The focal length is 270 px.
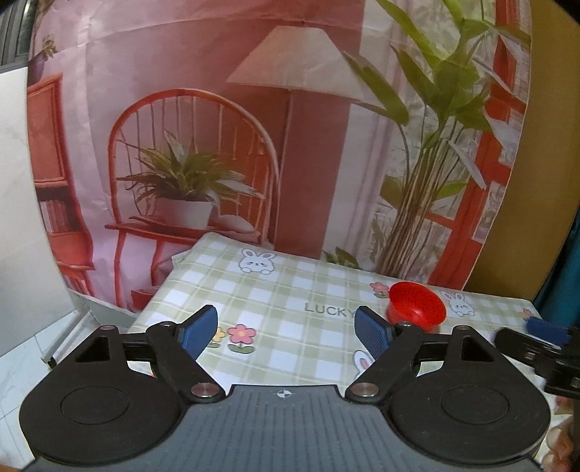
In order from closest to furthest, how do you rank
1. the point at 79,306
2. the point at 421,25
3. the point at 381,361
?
the point at 381,361 < the point at 421,25 < the point at 79,306

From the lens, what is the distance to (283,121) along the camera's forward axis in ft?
1.479

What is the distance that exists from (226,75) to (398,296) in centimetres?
49.7

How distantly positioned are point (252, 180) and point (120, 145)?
1.001 feet

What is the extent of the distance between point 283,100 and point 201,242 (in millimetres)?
340

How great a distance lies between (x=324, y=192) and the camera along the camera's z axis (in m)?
0.529

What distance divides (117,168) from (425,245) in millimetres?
711

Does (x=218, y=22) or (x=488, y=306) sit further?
(x=488, y=306)

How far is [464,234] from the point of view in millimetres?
506

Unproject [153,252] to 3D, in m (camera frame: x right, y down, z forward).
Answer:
(-0.338, 0.037, 0.642)

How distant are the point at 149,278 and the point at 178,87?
1.529ft

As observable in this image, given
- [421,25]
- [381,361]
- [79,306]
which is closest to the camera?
[381,361]

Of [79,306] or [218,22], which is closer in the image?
[218,22]

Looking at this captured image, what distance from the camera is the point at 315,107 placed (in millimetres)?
430

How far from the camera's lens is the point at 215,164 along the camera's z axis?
1.692 ft

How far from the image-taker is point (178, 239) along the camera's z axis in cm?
64.3

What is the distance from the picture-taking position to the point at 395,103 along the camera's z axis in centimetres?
40.6

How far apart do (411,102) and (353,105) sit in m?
0.108

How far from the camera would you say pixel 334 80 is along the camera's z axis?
0.399 metres

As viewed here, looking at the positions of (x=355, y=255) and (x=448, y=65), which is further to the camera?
(x=355, y=255)

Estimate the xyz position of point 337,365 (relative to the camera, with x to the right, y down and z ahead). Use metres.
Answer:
(0.071, 0.176, 0.345)

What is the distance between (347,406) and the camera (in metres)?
0.052

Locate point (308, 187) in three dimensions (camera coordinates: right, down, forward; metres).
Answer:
(0.045, -0.099, 0.527)
